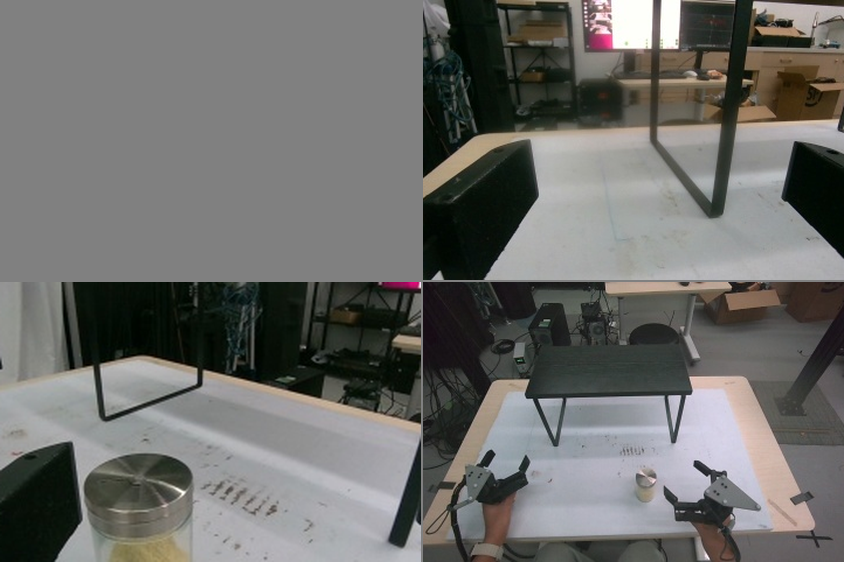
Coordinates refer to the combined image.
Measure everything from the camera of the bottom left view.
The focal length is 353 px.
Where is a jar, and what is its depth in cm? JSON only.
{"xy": [140, 538], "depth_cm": 14.6}
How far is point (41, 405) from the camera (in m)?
0.501
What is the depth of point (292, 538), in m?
0.272
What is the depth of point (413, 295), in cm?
272.5
